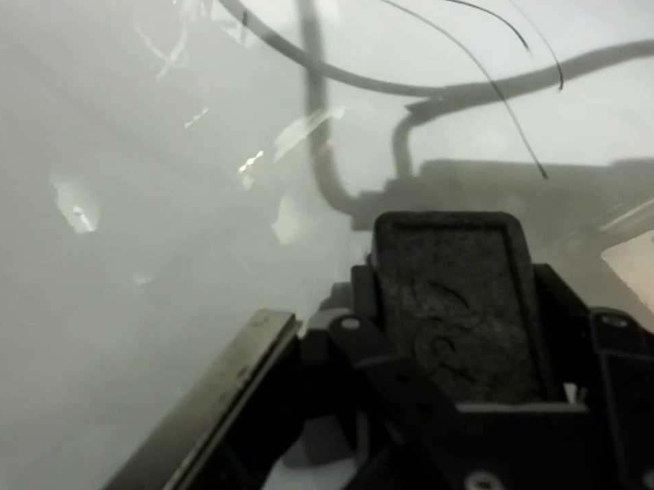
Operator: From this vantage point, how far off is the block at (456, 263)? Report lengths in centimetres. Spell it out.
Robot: fifteen centimetres
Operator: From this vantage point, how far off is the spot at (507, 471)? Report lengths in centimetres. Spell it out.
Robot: seven centimetres
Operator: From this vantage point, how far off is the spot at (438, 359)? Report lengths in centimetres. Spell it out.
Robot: thirteen centimetres
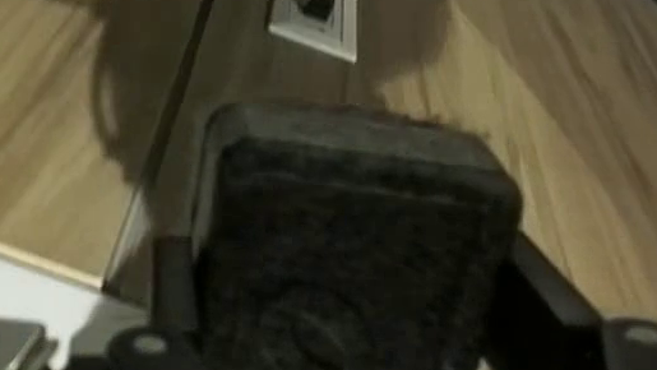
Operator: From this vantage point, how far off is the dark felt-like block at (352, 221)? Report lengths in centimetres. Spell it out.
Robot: fifteen centimetres
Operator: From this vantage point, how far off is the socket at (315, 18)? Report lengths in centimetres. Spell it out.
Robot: eighty-six centimetres
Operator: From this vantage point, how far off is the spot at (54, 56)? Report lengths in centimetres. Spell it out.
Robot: sixty-three centimetres
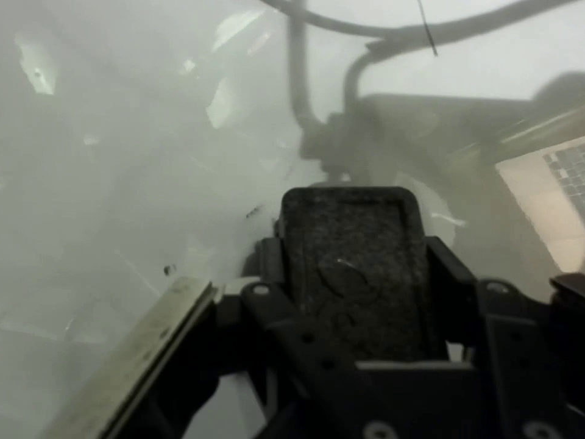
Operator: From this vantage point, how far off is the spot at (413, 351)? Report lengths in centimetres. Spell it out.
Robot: thirteen centimetres
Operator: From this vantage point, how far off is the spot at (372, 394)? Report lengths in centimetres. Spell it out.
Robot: eight centimetres
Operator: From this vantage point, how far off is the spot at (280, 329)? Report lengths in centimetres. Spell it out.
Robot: ten centimetres
